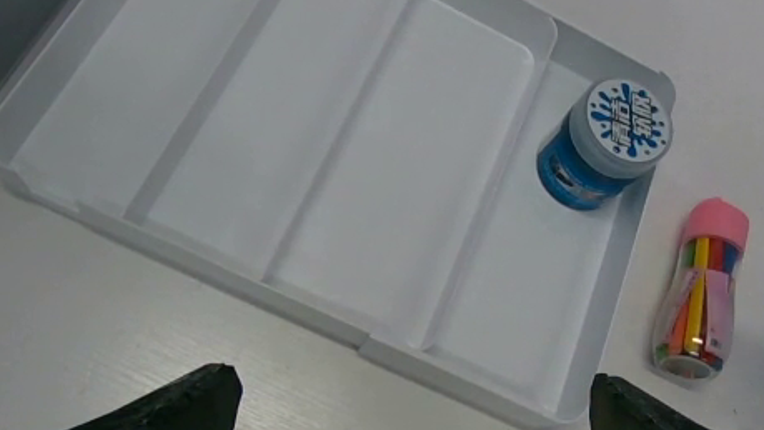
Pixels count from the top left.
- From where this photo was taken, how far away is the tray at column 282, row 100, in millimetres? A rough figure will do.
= 421
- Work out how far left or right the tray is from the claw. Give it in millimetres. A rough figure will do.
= 96 left
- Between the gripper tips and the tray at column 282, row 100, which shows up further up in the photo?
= the tray at column 282, row 100
